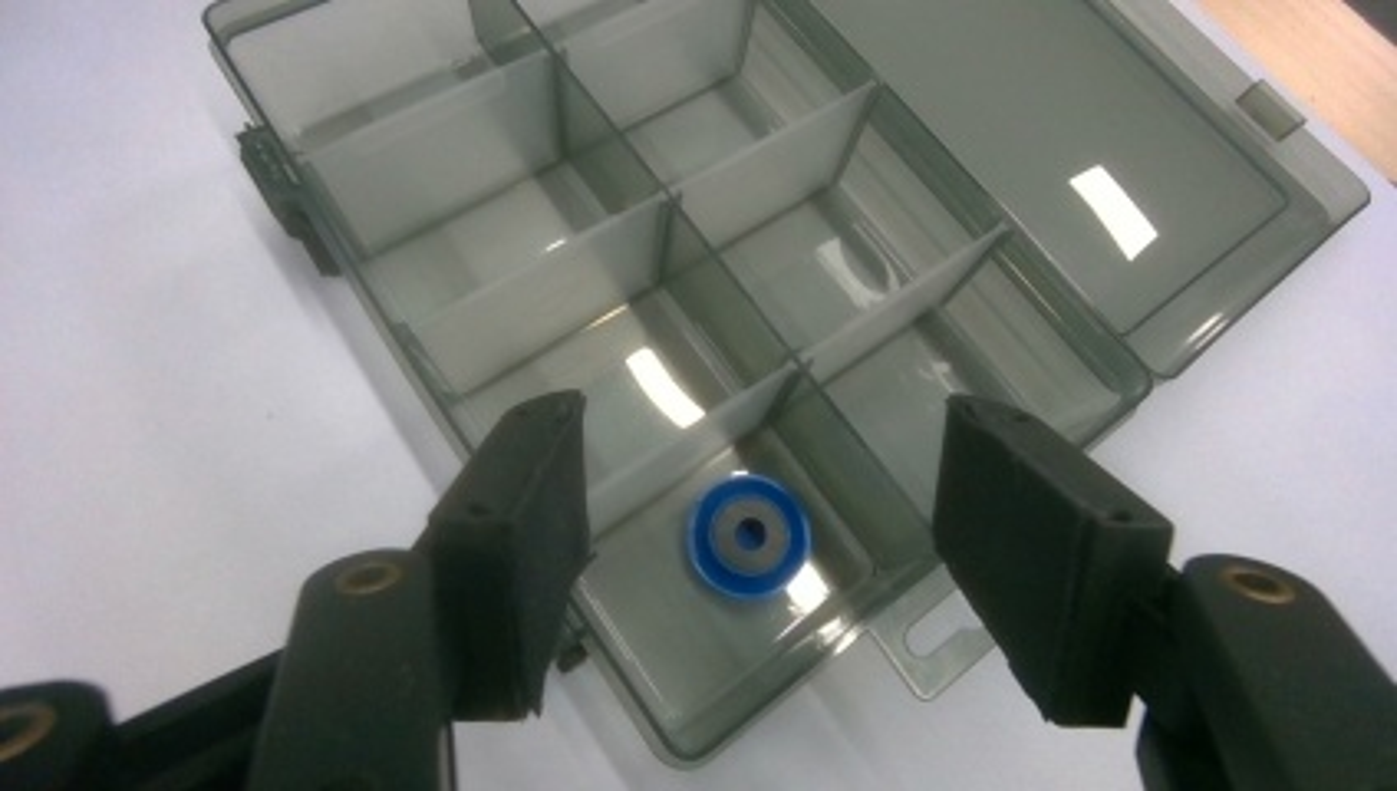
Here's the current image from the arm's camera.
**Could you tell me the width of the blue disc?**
2.7 cm

